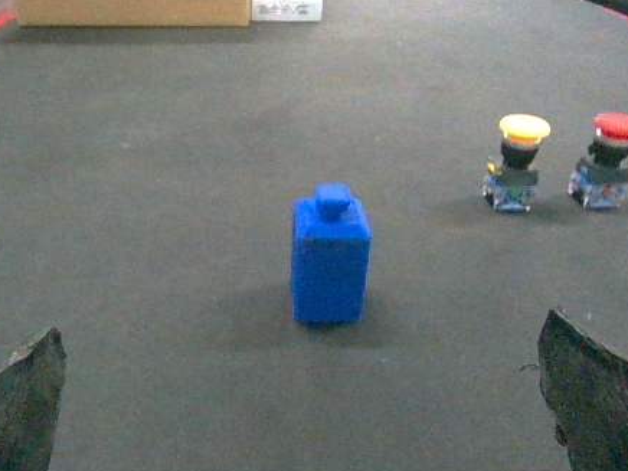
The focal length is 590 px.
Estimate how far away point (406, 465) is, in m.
0.306
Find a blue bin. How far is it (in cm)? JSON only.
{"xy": [332, 236], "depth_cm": 35.9}
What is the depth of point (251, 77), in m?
0.864
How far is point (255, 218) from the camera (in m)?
0.517
